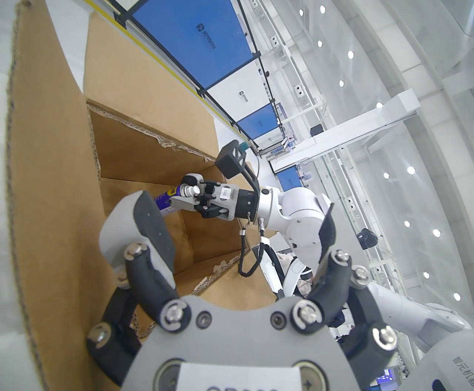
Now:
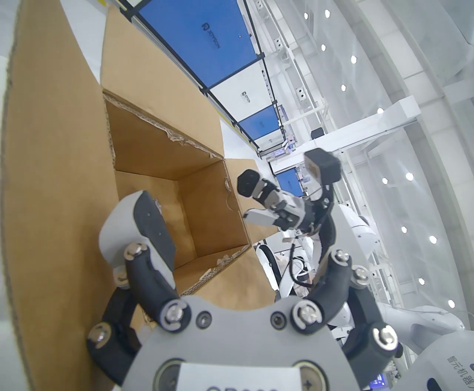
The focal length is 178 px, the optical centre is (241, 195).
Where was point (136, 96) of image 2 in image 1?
[123, 104]
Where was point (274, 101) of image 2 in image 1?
[272, 99]
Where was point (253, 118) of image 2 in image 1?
[251, 117]
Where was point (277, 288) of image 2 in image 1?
[281, 287]
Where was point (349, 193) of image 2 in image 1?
[351, 189]
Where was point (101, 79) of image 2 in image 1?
[84, 89]
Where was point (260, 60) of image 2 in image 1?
[257, 59]
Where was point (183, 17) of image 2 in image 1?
[177, 18]
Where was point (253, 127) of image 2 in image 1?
[252, 127]
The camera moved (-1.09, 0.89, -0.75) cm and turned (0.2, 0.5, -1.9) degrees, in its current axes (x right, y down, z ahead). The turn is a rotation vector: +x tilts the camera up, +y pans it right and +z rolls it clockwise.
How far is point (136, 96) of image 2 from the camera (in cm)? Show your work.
In image 1: (123, 104)
Lens distortion: too large to triangulate
Depth ~ 21.6 cm
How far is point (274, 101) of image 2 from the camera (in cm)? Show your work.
In image 1: (272, 99)
Lens distortion: small
With the camera's turn undone = (272, 99) rotated by (-0.2, -0.5, 1.9) degrees = (273, 101)
Disparity in x = 273 - 274 = -1 px, too small to triangulate
Depth ~ 368.8 cm
